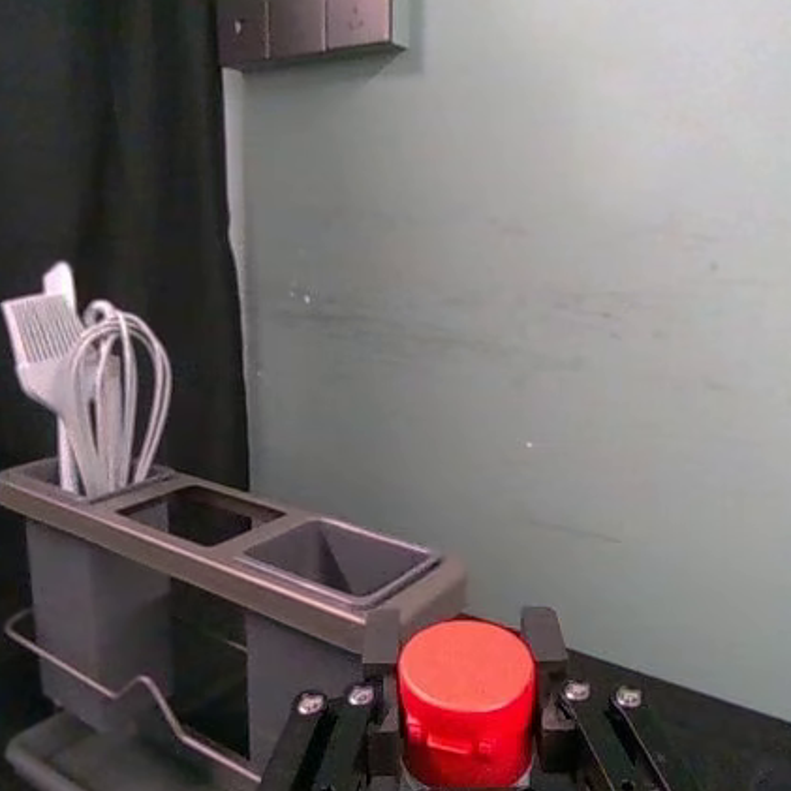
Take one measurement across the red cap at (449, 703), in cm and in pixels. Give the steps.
Physical span ≈ 2.4 cm
Edges: (403, 703), (534, 703)
Span in pixels = 534 - 403 = 131 px
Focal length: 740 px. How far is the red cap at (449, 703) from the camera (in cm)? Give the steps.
Distance from the camera = focal length × physical span / span in pixels = 740 × 2.4 / 131 = 13.6 cm
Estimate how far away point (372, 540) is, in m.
0.29
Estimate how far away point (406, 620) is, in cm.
23.6
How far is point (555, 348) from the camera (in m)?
0.79
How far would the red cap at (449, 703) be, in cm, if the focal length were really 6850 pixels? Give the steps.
Distance from the camera = focal length × physical span / span in pixels = 6850 × 2.4 / 131 = 125.5 cm
